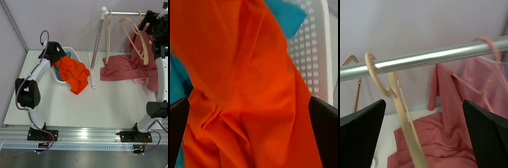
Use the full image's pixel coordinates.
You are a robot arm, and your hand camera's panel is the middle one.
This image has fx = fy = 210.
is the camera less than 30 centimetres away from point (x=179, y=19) Yes.
